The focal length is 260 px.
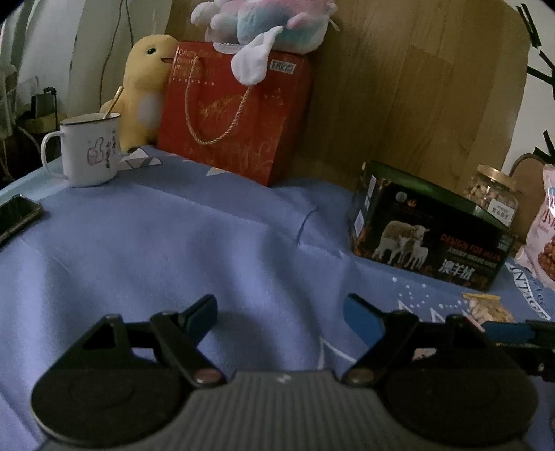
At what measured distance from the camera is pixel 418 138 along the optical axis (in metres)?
0.399

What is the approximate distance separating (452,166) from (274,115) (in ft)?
1.137

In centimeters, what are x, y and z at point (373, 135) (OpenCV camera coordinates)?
(16.1, -18.4, 41.8)

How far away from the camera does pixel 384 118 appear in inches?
15.67

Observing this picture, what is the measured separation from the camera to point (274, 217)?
0.926ft

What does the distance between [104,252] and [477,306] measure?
0.352 meters

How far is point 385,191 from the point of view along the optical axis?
0.741 ft

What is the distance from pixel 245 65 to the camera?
10.66 inches

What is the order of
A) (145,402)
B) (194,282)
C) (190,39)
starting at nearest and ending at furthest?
1. (145,402)
2. (194,282)
3. (190,39)

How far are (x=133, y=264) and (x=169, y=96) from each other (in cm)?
30.3

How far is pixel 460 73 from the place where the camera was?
0.311 m

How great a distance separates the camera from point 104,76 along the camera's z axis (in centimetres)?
42.6

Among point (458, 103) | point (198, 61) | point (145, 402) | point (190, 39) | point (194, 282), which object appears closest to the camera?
point (145, 402)

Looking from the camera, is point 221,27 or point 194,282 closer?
point 194,282

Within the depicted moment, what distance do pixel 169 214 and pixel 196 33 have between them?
42.3 centimetres

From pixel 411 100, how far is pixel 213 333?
18.17 inches

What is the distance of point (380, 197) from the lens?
0.753 feet

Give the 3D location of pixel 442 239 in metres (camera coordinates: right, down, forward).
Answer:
(0.167, 0.002, 0.235)

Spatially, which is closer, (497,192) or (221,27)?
(221,27)

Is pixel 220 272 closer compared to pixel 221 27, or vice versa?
pixel 220 272

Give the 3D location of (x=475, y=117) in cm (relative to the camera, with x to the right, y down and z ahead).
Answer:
(35.8, -22.5, 34.4)

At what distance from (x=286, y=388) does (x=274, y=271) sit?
0.150 m

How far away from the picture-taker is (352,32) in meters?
0.333
